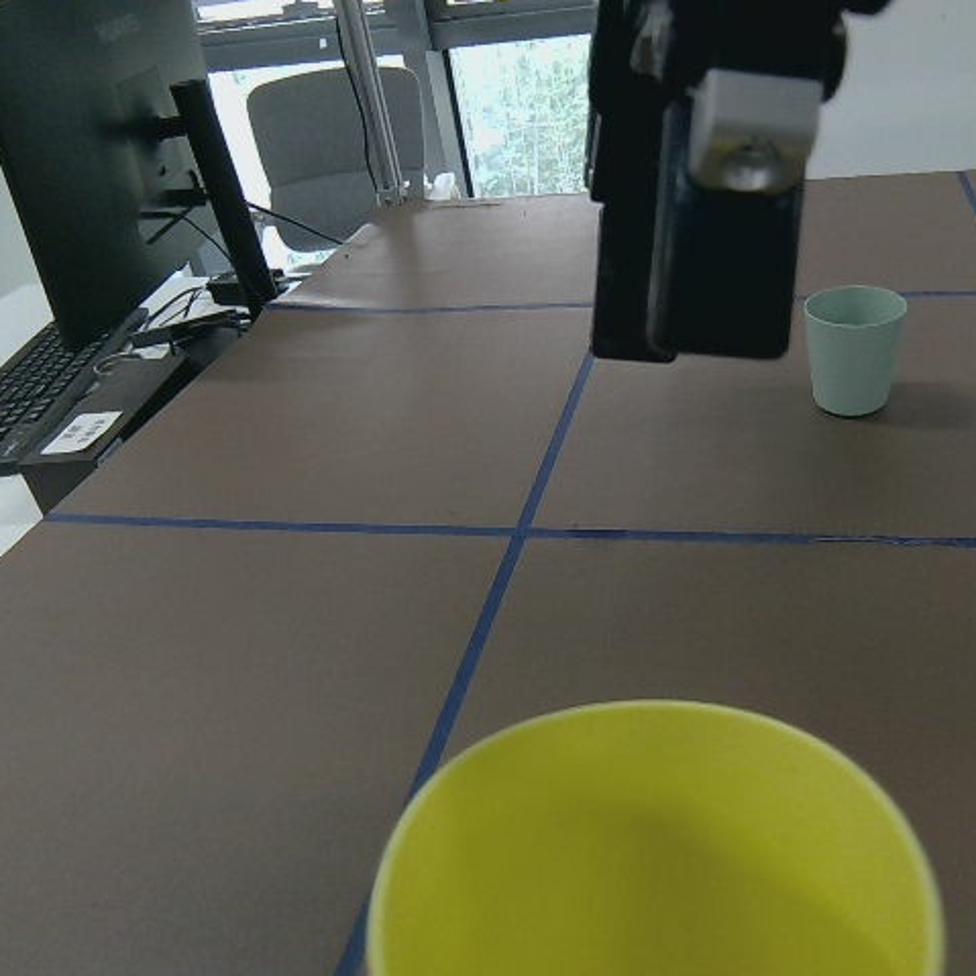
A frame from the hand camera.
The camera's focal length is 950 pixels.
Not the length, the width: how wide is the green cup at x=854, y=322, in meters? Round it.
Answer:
~0.07 m
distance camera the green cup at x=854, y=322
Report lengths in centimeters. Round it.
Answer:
~77 cm
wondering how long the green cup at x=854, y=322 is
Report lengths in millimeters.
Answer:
~105 mm
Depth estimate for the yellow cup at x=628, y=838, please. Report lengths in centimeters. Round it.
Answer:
~16 cm
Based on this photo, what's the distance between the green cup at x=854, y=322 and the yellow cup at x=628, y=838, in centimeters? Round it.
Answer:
~67 cm
